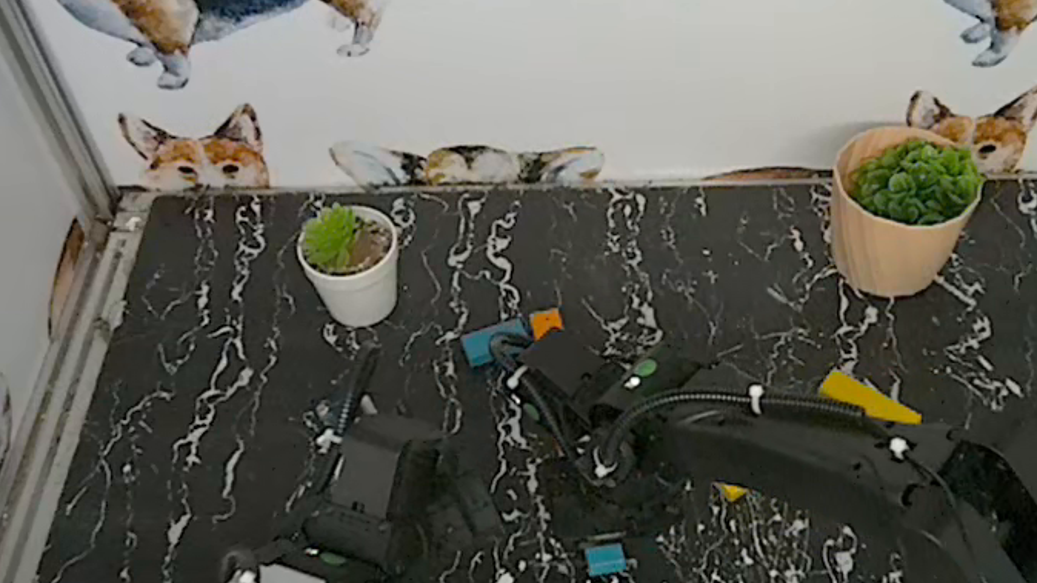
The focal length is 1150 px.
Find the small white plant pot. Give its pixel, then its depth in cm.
(348, 254), 106.7 cm
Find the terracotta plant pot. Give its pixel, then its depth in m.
(903, 200), 1.076 m
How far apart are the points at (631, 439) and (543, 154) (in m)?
0.60
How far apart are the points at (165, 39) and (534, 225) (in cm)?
40.8
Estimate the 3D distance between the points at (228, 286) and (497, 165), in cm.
31.3
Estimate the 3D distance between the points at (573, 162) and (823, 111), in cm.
27.5
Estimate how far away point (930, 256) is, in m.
1.08
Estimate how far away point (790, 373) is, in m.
1.09
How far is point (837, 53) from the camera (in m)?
1.16
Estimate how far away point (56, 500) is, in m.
1.01
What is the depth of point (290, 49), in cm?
113.3
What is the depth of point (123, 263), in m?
1.21
